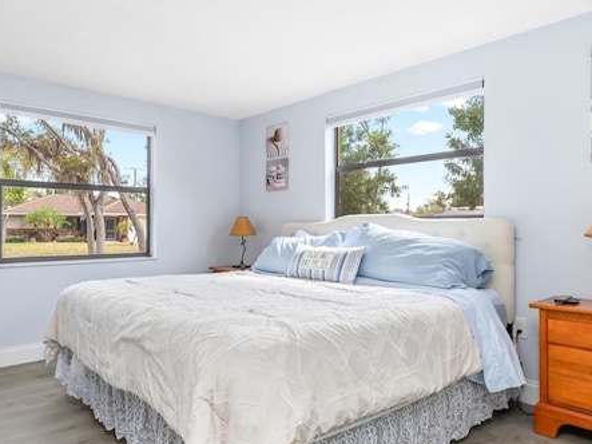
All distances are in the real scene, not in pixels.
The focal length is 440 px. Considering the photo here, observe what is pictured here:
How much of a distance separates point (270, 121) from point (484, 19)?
2.36 meters

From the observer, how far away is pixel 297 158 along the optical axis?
445cm

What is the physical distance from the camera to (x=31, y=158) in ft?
12.1

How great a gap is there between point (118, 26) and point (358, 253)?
2141mm

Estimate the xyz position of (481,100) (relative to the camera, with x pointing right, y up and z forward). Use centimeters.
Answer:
(131, 86, 335)

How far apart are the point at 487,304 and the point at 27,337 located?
3473 mm

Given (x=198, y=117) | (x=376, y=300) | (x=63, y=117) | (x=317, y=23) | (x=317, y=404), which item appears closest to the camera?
(x=317, y=404)

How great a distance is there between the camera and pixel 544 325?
253 centimetres

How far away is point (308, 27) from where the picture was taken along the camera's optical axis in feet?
9.32

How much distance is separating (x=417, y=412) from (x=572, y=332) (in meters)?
0.96

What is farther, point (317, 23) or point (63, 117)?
point (63, 117)

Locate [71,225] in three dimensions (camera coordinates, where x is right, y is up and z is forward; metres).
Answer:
(-2.09, -0.03, 3.93)

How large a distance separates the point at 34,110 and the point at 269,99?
83.5 inches

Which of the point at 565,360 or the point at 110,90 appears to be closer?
the point at 565,360

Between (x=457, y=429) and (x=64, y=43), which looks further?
(x=64, y=43)

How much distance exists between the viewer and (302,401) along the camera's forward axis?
58.8 inches

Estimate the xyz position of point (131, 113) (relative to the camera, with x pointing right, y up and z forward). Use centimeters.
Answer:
(-160, 106, 419)

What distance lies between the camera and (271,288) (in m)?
2.72

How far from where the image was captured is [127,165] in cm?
429

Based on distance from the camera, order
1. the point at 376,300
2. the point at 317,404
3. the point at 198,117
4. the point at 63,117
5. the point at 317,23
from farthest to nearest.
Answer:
the point at 198,117, the point at 63,117, the point at 317,23, the point at 376,300, the point at 317,404

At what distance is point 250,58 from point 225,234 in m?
2.21

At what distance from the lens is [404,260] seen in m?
2.92

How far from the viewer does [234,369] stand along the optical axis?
4.62 ft
